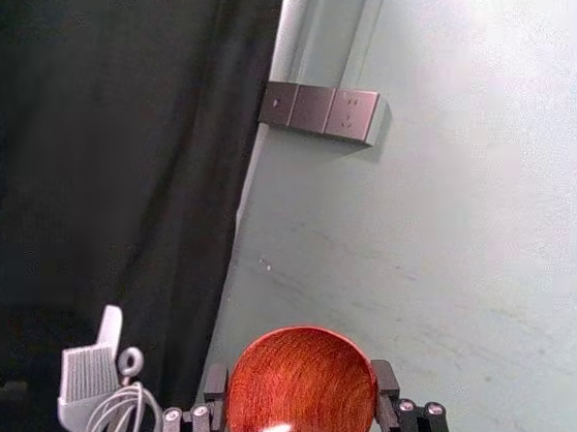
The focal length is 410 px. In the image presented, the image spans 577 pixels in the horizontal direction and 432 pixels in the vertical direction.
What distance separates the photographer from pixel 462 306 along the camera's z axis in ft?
2.092

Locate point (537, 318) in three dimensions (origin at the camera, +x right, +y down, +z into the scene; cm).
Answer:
(34.9, 14.5, 57.9)

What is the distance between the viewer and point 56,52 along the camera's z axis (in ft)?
2.191

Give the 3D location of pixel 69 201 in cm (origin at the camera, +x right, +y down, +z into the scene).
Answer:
(-41.2, -2.8, 74.8)

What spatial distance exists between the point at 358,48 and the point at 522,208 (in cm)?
41.4

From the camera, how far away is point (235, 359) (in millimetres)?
909

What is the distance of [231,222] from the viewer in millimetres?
909

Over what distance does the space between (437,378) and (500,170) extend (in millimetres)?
340

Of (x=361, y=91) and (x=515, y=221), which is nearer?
(x=515, y=221)

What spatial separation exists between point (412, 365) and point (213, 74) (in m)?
0.665

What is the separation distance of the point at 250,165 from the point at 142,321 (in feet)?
1.413

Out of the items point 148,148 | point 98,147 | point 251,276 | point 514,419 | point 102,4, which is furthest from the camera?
point 251,276

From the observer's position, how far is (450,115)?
67.1cm

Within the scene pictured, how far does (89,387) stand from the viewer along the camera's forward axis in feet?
0.817

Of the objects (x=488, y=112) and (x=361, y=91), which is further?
(x=361, y=91)

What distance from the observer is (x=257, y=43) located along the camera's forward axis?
85.3 centimetres

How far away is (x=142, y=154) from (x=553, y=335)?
2.463 ft

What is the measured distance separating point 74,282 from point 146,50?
47.6 centimetres

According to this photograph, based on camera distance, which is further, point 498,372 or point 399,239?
point 399,239

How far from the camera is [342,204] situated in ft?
2.554

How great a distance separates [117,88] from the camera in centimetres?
73.5

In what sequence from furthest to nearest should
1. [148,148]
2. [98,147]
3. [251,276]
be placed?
1. [251,276]
2. [148,148]
3. [98,147]

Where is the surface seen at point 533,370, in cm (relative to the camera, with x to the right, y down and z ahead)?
(34.3, 21.8, 57.6)
